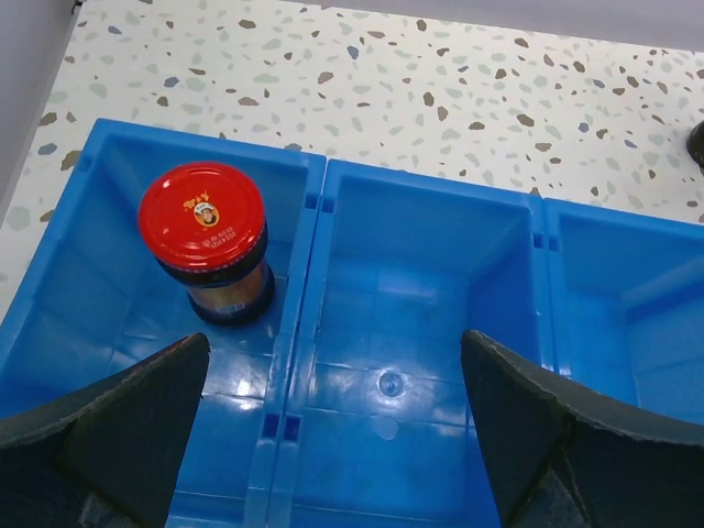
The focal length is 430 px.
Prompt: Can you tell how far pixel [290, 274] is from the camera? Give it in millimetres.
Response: About 250 mm from the camera.

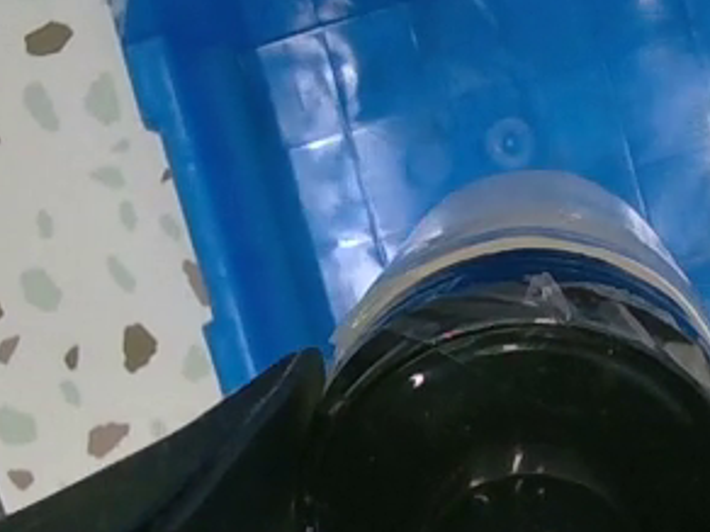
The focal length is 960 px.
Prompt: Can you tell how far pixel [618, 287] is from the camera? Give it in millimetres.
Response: About 127 mm from the camera.

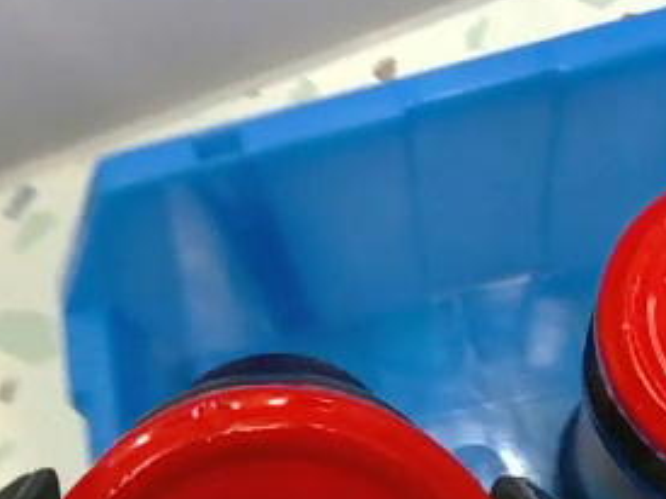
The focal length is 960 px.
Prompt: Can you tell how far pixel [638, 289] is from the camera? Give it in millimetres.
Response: About 181 mm from the camera.

